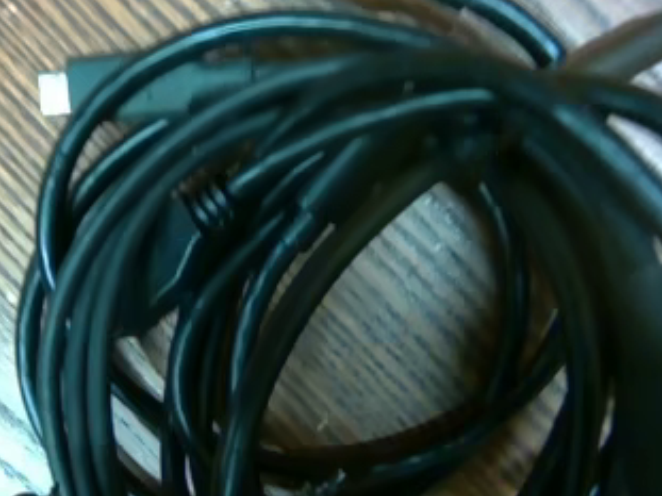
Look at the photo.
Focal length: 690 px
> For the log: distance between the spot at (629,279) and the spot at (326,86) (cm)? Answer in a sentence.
That's roughly 4.7 centimetres.
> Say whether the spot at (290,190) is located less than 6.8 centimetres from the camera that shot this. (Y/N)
N
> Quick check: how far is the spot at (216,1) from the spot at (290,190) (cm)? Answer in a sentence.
It comes to 4.9 centimetres.
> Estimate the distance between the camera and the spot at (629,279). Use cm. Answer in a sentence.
The camera is 8.9 centimetres from the spot at (629,279).
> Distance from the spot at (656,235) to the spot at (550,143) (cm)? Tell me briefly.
~1.7 centimetres
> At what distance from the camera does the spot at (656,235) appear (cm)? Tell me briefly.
9.0 centimetres or so.
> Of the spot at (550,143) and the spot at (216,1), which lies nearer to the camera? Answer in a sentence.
The spot at (550,143) is nearer.
